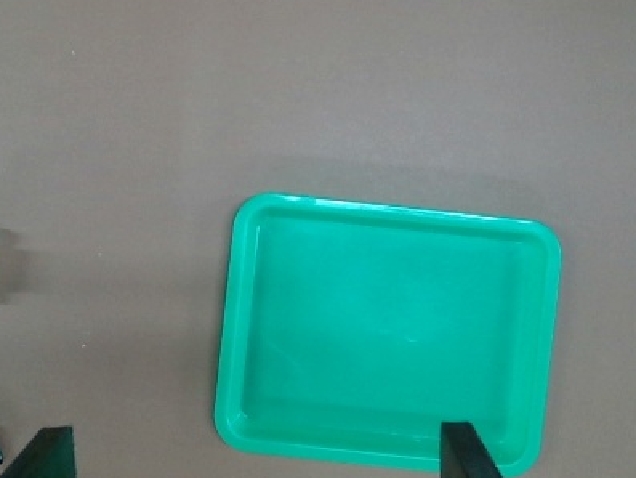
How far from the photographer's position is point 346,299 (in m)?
0.656

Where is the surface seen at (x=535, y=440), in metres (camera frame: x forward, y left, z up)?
(0.643, -0.220, -0.203)

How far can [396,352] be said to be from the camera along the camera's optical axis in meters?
0.660

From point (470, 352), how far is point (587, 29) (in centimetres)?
35.9

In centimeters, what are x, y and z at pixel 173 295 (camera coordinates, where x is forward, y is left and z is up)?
(65.1, 15.2, -5.9)

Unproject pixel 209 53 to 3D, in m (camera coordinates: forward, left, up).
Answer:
(0.637, 0.114, 0.194)

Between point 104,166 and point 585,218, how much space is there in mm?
508

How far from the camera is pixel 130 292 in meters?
0.650

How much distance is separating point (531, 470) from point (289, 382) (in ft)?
0.893

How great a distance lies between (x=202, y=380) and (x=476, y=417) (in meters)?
0.291

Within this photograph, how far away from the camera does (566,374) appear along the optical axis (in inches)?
26.21

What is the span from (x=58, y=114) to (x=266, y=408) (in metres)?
0.379

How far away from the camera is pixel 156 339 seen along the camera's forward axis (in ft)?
2.145

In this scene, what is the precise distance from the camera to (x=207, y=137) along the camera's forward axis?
64.3 cm

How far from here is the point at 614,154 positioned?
65.4 cm

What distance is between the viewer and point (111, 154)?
64.1 centimetres

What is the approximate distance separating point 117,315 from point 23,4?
0.343m

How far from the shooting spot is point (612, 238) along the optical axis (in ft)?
2.161
